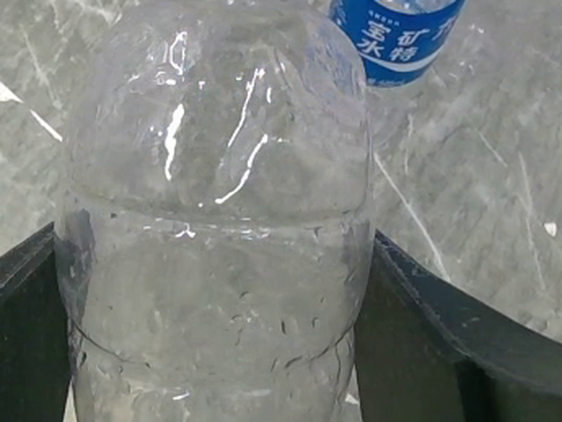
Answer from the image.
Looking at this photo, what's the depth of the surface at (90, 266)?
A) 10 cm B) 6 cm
A

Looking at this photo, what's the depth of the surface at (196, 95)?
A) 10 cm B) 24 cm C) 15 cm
A

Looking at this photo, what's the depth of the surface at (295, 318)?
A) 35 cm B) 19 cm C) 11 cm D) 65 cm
C

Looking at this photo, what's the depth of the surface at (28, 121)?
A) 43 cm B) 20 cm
A

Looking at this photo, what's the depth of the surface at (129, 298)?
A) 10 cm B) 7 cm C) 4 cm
A

